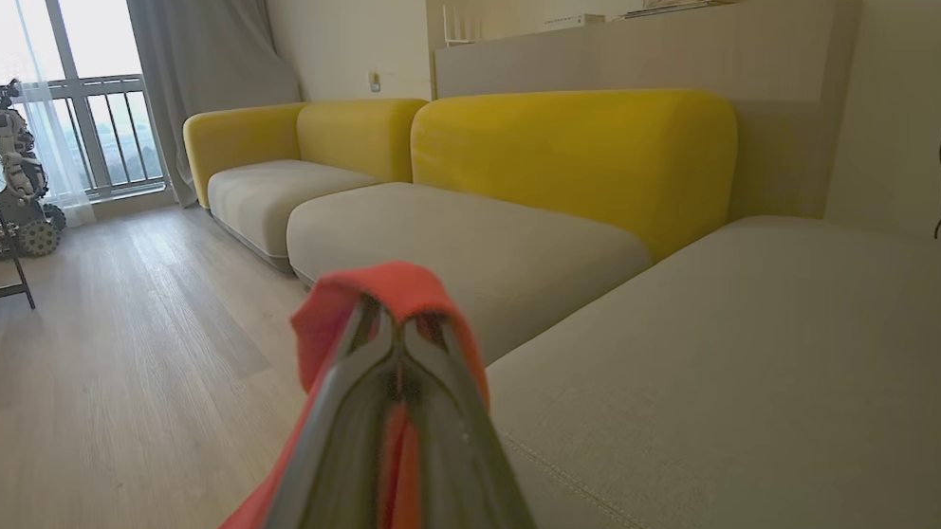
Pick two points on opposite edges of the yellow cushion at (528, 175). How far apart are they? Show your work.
Physical size: about 114.1 cm
Opposite edges: (414, 175), (732, 175)
Apparent size = 732 - 414 = 318 px
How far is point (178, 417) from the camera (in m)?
1.181
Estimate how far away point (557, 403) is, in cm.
58.0
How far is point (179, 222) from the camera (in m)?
3.042
